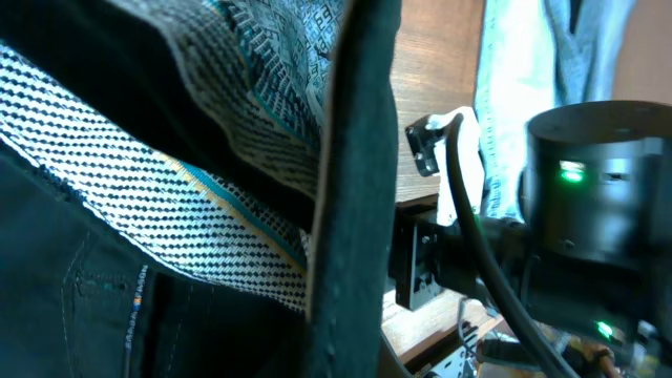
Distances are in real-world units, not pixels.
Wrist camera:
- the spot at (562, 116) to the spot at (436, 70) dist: 0.216 m
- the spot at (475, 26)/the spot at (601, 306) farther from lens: The spot at (475, 26)
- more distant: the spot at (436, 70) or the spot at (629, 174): The spot at (436, 70)
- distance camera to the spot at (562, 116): 0.154 m
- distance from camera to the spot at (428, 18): 0.327 m
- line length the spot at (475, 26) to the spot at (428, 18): 0.082 m
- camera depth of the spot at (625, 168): 0.127 m
